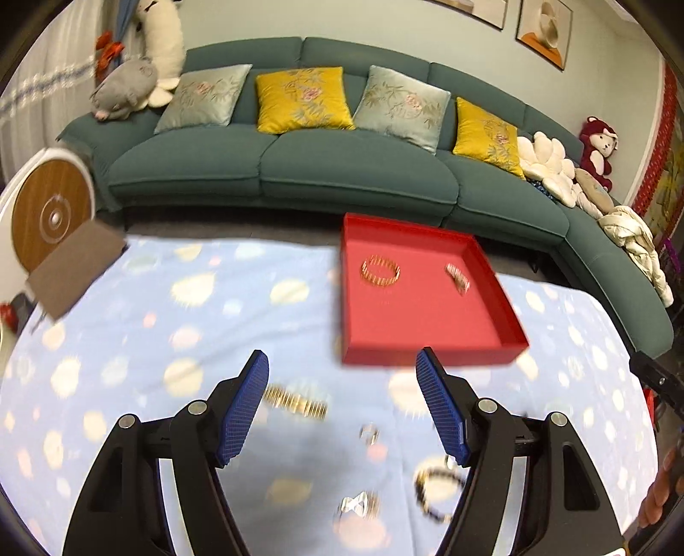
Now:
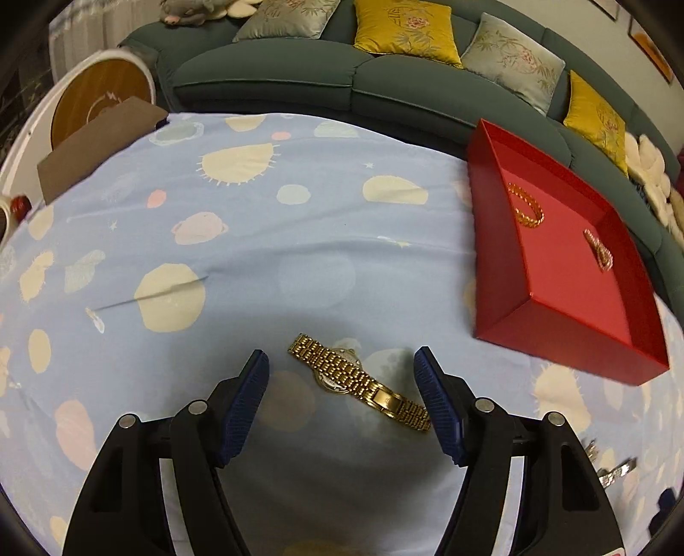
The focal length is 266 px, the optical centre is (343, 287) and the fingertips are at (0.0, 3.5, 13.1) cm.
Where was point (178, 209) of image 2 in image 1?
[167, 326]
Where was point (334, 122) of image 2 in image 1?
[246, 242]
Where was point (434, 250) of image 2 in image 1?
[313, 325]
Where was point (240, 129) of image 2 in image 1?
[186, 259]
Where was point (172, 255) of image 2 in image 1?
[176, 355]
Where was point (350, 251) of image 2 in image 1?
[269, 337]
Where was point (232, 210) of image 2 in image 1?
[200, 324]
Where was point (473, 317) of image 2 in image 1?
[340, 356]
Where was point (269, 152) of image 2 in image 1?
[211, 279]
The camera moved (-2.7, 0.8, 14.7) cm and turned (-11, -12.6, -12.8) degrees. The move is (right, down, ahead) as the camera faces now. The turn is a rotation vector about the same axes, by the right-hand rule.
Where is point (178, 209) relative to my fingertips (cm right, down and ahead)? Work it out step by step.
Same point in image 1: (167, 326)
Lens distortion: too large to triangulate
Depth ≈ 16.2 cm
Right of the camera ≈ -12.2 cm
Down from the camera ≈ -5.7 cm
From the fingertips = (right, down, depth) − fingertips = (-12.2, -5.7, 16.2) − (0.0, 3.5, 13.1) = (-12.2, -9.2, 3.1) cm
Would closing now pinch that exact spot? no
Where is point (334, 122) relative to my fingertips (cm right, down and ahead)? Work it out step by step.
Same point in image 1: (246, 242)
Lens distortion: too large to triangulate
Depth ≈ 24.1 cm
Right of the camera ≈ -1.0 cm
Down from the camera ≈ -17.4 cm
From the fingertips = (right, down, depth) − fingertips = (-1.0, -17.4, 24.1) − (0.0, 3.5, 13.1) = (-1.0, -20.9, 11.0) cm
Would closing now pinch that exact spot? no
